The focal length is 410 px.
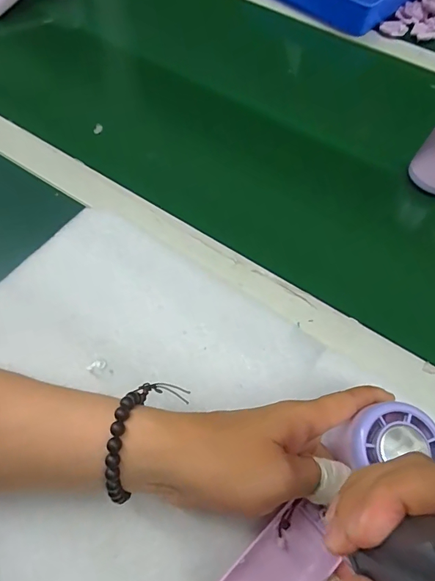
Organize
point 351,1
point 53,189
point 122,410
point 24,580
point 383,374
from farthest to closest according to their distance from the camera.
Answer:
point 351,1 → point 53,189 → point 383,374 → point 24,580 → point 122,410

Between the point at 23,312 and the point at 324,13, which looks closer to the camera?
the point at 23,312

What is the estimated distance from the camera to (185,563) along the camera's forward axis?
26.2 centimetres

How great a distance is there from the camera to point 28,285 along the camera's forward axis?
36.0 centimetres

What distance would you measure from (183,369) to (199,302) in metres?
0.061

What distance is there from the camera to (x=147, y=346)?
33.4cm

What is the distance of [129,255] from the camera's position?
37.5cm

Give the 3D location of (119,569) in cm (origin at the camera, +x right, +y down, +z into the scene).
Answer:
(-6.1, 17.5, 26.2)

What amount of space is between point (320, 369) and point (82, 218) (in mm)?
258

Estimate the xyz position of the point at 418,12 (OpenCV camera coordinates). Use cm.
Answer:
(29.5, -40.8, 59.3)

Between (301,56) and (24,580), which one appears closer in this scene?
(24,580)

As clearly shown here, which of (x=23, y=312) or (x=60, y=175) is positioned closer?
(x=23, y=312)

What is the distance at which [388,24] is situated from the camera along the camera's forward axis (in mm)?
585

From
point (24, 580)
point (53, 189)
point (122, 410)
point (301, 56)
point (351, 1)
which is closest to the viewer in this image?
point (122, 410)

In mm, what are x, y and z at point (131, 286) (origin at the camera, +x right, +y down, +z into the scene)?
(-75, -4, 362)

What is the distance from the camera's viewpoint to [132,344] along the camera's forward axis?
33.5 cm

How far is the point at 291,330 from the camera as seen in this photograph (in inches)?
13.62

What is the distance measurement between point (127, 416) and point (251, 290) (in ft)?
0.558

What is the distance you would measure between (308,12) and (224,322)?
1.764ft

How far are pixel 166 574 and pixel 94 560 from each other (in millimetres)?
47

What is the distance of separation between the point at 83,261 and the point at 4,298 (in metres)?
0.071

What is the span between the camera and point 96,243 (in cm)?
38.0

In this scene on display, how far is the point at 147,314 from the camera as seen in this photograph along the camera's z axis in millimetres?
348
